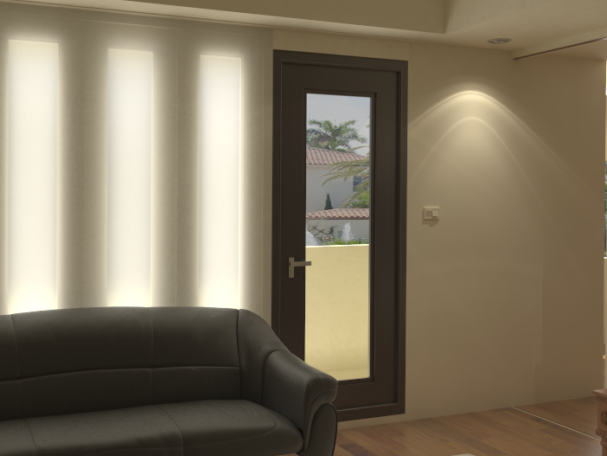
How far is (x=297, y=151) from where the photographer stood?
4932 millimetres

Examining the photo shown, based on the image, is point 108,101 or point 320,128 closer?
point 108,101

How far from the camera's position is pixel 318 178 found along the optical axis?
505cm

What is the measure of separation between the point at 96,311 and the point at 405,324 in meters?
2.19

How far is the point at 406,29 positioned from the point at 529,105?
1363mm

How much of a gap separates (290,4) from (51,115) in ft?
5.05

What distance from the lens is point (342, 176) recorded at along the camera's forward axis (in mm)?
5127

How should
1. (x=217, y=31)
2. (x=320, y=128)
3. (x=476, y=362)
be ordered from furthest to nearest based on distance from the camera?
(x=476, y=362), (x=320, y=128), (x=217, y=31)

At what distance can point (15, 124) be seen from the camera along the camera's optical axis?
4134 millimetres

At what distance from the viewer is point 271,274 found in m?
4.87

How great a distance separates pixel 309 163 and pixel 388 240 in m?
0.78

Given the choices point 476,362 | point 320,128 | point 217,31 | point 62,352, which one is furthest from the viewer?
point 476,362

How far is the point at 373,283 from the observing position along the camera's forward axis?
17.2 feet

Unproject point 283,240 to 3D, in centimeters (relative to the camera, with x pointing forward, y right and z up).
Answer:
(492, -13, -8)

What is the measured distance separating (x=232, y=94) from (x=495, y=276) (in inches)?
93.3

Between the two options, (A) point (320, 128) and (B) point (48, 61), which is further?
(A) point (320, 128)

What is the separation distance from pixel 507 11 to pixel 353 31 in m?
0.97

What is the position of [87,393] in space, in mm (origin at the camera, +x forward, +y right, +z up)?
(3931, -1111, -849)

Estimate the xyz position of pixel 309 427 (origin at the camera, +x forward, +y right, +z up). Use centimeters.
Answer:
(385, 3, -98)

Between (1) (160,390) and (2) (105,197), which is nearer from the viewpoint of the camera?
(1) (160,390)

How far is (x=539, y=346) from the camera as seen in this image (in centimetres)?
585

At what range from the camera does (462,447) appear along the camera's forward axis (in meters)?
4.82

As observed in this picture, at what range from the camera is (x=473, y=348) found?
5.58 m
